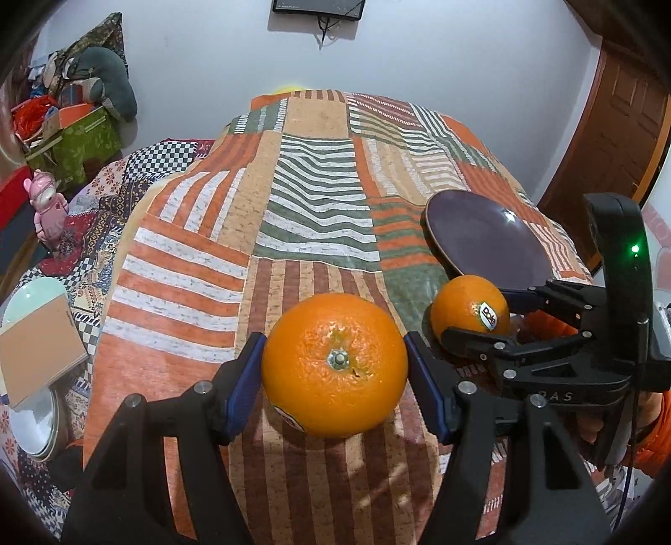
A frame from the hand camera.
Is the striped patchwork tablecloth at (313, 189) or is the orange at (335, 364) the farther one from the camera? I think the striped patchwork tablecloth.
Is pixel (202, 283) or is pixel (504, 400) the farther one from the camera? I think pixel (202, 283).
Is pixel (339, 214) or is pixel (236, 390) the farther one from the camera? I think pixel (339, 214).
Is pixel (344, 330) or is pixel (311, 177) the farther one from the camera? I think pixel (311, 177).
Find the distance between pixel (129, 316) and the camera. Roughly 13.1 cm from the viewpoint.
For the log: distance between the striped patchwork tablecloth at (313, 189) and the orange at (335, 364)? They're about 27.3 cm apart.
